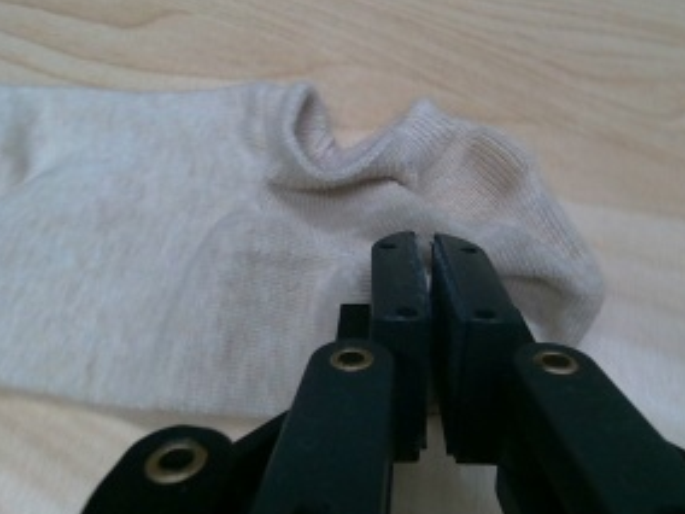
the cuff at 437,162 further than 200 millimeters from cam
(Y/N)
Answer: N.
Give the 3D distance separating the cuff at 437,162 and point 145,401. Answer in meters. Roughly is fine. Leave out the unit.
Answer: 0.08
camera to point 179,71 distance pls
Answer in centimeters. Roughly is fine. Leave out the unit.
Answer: 15
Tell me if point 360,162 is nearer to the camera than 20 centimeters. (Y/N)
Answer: Y.
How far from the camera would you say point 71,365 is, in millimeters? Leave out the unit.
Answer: 94
